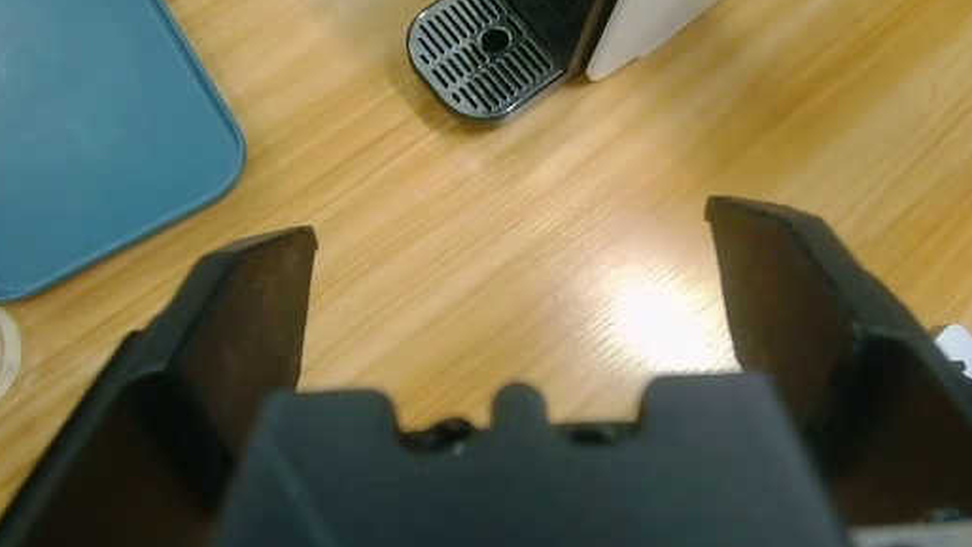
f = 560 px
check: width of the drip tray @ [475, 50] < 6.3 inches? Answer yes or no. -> yes
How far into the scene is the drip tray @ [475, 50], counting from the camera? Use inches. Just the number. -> 14
